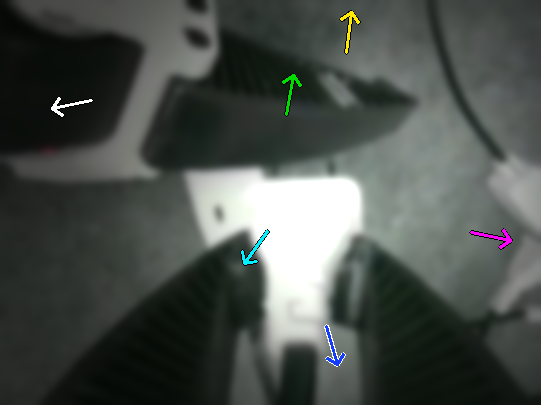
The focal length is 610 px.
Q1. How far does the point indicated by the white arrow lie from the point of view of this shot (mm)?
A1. approx. 114 mm

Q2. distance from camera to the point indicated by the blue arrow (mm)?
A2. approx. 292 mm

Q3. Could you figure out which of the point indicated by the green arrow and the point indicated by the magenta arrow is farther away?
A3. the point indicated by the magenta arrow

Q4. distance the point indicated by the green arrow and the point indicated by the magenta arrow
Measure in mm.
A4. approx. 199 mm

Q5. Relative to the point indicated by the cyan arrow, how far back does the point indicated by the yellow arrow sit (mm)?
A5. approx. 135 mm

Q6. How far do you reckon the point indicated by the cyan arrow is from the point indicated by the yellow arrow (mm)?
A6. approx. 169 mm

